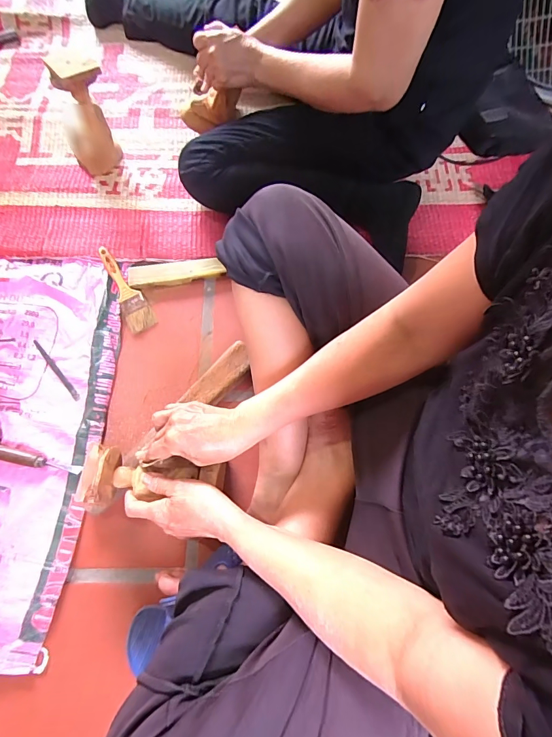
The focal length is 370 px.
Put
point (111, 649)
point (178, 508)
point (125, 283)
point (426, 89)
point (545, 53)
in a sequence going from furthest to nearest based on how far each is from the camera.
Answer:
1. point (545, 53)
2. point (125, 283)
3. point (426, 89)
4. point (111, 649)
5. point (178, 508)

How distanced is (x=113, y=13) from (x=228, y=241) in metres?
0.845

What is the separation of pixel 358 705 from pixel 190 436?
0.977ft

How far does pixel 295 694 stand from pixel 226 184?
26.92 inches

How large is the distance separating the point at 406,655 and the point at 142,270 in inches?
25.71

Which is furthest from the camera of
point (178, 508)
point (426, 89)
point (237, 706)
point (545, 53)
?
point (545, 53)

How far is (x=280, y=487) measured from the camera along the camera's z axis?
1.646 feet

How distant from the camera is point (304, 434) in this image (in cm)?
50.5

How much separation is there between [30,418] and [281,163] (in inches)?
23.09

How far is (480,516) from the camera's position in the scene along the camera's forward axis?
241mm

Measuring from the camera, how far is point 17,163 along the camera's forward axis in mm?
786

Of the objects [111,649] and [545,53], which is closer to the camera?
[111,649]

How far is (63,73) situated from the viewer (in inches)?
24.87

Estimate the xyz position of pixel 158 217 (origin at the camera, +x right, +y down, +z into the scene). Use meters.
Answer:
(-0.229, -0.294, 0.729)

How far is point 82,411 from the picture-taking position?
0.601 m

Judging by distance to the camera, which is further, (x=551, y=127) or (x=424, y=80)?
(x=551, y=127)

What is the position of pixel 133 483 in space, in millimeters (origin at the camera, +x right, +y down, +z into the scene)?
(-188, 151, 491)

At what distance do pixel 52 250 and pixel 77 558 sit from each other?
536 millimetres

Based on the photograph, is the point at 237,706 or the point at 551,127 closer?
the point at 237,706

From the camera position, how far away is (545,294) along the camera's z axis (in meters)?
0.215

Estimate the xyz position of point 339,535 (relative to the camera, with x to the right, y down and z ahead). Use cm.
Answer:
(7.3, 19.3, 43.2)

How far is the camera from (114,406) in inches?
23.63

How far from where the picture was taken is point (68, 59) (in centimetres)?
63.0
